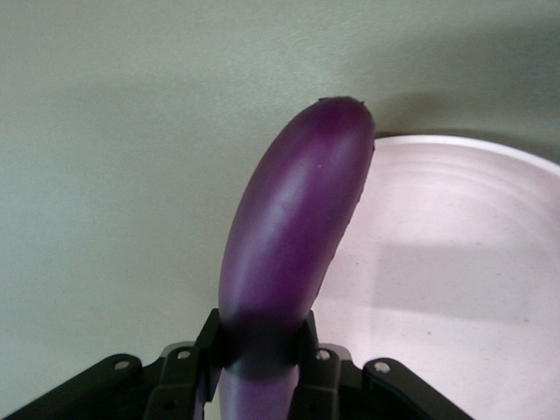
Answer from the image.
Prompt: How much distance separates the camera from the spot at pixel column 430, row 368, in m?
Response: Roughly 0.190 m.

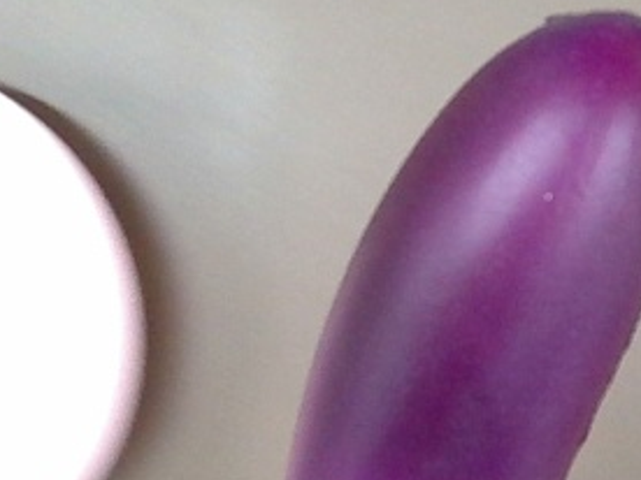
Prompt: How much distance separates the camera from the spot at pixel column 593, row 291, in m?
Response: Roughly 0.092 m.

